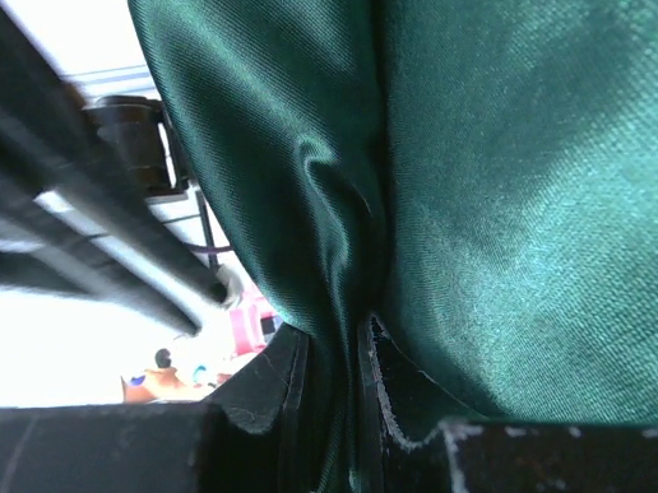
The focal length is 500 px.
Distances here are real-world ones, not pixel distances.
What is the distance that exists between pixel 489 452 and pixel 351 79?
0.10 metres

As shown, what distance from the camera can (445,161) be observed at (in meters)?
0.10

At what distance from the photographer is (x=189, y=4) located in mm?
107

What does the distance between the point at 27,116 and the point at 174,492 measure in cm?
9.7

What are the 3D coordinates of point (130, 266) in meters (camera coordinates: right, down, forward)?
(-0.043, 0.004, 0.110)

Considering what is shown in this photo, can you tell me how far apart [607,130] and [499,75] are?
0.078 ft

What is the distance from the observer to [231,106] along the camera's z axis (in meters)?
0.12

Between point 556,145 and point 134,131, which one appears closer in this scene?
point 556,145

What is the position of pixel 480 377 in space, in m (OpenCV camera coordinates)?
(0.031, 0.027, 0.102)

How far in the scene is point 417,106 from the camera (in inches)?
4.31

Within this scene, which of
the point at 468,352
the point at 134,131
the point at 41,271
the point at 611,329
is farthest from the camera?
the point at 134,131

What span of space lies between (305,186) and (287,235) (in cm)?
1.3

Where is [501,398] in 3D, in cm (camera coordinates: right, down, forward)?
(3.3, 2.9, 9.5)

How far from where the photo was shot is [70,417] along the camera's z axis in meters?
0.03

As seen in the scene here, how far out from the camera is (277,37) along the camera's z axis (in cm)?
10.8

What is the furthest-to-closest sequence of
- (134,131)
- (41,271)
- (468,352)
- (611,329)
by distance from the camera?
(134,131) > (41,271) > (468,352) > (611,329)

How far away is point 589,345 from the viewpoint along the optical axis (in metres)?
0.07

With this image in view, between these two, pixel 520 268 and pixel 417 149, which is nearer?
pixel 520 268

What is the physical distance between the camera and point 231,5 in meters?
0.11

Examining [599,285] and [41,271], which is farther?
[41,271]

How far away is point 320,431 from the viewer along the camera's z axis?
0.396ft

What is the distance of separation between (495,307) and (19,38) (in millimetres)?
114

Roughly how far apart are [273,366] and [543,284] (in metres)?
0.05
